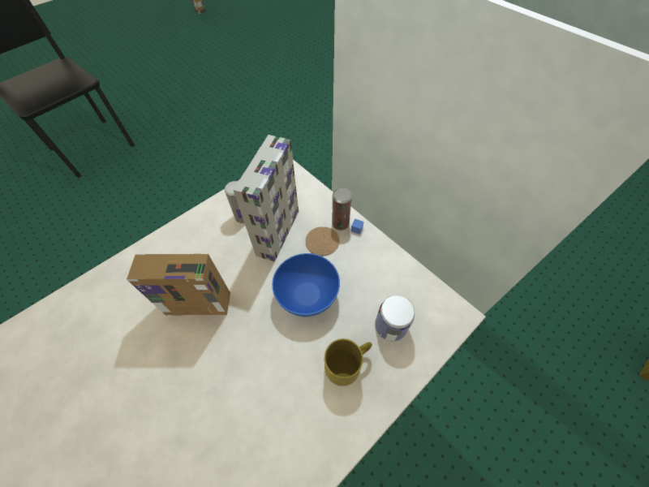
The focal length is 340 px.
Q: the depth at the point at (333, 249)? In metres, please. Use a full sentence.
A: Looking through the camera, the point at (333, 249) is about 0.972 m away.
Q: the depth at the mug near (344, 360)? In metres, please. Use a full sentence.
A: Looking through the camera, the mug near (344, 360) is about 0.804 m away.
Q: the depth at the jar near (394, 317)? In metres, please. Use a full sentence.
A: Looking through the camera, the jar near (394, 317) is about 0.756 m away.
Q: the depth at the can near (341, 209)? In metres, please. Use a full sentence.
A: Looking through the camera, the can near (341, 209) is about 0.924 m away.
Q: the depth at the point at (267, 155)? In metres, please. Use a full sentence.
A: Looking through the camera, the point at (267, 155) is about 0.788 m away.
